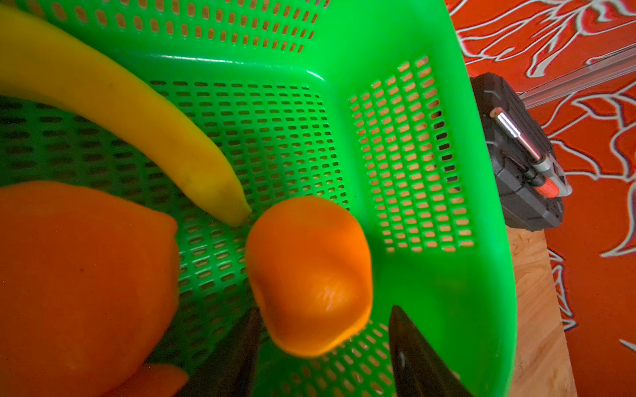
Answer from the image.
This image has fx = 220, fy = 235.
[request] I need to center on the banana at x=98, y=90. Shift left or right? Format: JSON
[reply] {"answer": "left"}
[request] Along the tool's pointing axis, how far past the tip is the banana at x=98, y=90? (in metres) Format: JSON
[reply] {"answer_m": 0.041}
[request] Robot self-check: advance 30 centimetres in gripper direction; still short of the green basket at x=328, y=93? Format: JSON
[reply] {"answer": false}
